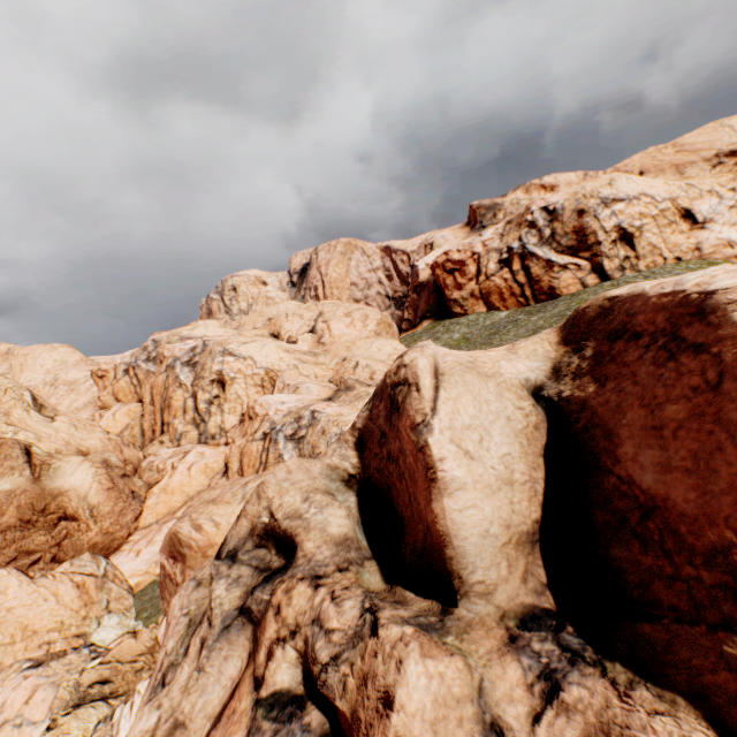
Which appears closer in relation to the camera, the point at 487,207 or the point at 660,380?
the point at 660,380

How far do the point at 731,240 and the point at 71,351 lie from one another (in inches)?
4093

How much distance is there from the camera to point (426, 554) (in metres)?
4.22

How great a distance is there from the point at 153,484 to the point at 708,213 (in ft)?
237

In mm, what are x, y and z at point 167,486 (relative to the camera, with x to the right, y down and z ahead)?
(-16905, 9930, 31000)

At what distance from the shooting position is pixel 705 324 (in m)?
2.73

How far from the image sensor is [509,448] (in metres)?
4.00

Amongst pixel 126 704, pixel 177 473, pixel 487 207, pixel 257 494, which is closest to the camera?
pixel 257 494

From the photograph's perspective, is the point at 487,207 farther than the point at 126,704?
Yes

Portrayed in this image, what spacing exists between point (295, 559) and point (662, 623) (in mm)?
3746

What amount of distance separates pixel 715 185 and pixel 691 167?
775 centimetres

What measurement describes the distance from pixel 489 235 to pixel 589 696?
63.0 meters

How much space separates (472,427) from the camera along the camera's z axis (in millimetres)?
3959

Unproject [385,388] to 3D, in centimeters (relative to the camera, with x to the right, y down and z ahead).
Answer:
(22, 26, 480)

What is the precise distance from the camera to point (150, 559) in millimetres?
25297

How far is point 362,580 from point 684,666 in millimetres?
3230

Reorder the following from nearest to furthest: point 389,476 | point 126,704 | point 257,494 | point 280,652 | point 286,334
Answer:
point 280,652, point 389,476, point 257,494, point 126,704, point 286,334

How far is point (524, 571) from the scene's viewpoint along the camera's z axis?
3500mm

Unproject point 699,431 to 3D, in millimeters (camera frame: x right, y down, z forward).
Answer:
(2276, 431, 2533)

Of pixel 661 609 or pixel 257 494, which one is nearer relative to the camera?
pixel 661 609

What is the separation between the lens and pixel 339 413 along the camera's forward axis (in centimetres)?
2661

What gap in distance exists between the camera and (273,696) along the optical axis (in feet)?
11.5

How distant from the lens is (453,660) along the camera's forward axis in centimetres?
264
